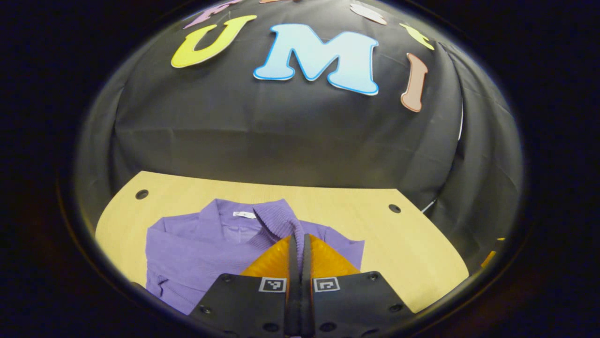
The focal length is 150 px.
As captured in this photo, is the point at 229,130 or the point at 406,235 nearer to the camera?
the point at 406,235

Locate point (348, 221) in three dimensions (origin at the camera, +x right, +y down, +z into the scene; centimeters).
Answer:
(14.0, 16.0, 39.0)

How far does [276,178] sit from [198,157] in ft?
1.00

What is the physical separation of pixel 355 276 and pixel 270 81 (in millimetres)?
497

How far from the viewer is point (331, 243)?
30.5 cm

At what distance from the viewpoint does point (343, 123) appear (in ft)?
1.45

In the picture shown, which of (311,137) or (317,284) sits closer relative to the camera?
(317,284)

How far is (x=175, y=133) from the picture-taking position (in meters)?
0.40

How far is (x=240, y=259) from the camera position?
202 millimetres

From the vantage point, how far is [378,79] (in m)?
0.37

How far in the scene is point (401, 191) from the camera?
23.75 inches

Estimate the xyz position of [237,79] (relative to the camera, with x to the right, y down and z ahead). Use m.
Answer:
(-0.193, -0.331, 0.355)

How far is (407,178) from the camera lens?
0.56 m

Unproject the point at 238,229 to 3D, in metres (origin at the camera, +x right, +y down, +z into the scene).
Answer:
(-0.140, 0.149, 0.303)

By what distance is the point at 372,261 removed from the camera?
0.25 meters

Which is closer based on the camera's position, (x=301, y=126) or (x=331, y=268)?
(x=331, y=268)

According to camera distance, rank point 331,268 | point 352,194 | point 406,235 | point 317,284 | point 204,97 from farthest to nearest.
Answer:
point 352,194 → point 204,97 → point 406,235 → point 331,268 → point 317,284

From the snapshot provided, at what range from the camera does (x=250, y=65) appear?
0.34m

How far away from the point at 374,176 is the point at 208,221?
0.59 meters

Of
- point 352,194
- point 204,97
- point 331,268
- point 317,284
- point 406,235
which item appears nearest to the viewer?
point 317,284

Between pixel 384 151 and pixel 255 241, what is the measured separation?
52.8 centimetres

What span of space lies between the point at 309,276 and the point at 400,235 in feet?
1.33

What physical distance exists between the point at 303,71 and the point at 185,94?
1.363ft
